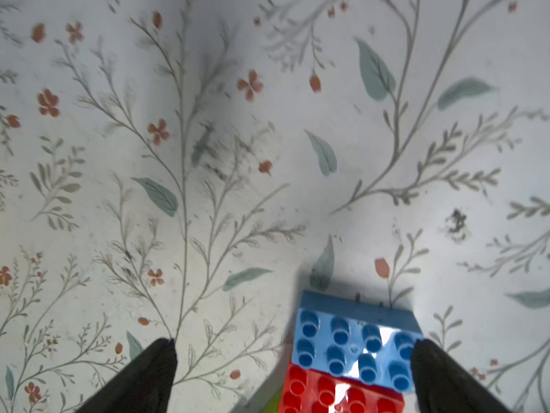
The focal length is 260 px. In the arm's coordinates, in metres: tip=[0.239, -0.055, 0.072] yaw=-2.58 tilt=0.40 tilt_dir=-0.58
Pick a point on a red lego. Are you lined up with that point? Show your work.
Red lego: pixel (356, 410)
Spot straight below the gripper: (317, 283)
Gap right in the picture ~ 0.024 m
Gap up in the picture ~ -0.056 m
Picture right, in the arm's axes = (cos(yaw), sin(yaw)) = (cos(-2.58), sin(-2.58)) = (-0.846, -0.533)
Picture up, in the arm's axes = (-sin(yaw), cos(yaw)) = (0.533, -0.846)
Move = gap right * picture right + gap up * picture up = 0.024 * (-0.846, -0.533) + (-0.056) * (0.533, -0.846) = (-0.050, 0.035) m
Target = tip + move = (0.239, -0.055) + (-0.050, 0.035) = (0.189, -0.020) m
Distance to move = sqrt((-0.050)**2 + 0.035**2) = 0.061 m
Lined up (within 0.02 m)? 0.061 >= 0.02, so no
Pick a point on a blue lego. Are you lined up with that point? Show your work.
Blue lego: pixel (356, 340)
Spot straight below the gripper: (317, 283)
Gap right in the picture ~ 0.023 m
Gap up in the picture ~ -0.020 m
Picture right, in the arm's axes = (cos(yaw), sin(yaw)) = (cos(-2.58), sin(-2.58)) = (-0.846, -0.533)
Picture up, in the arm's axes = (-sin(yaw), cos(yaw)) = (0.533, -0.846)
Move = gap right * picture right + gap up * picture up = 0.023 * (-0.846, -0.533) + (-0.020) * (0.533, -0.846) = (-0.030, 0.005) m
Target = tip + move = (0.239, -0.055) + (-0.030, 0.005) = (0.209, -0.050) m
Distance to move = sqrt((-0.030)**2 + 0.005**2) = 0.030 m
Lined up (within 0.02 m)? 0.030 >= 0.02, so no
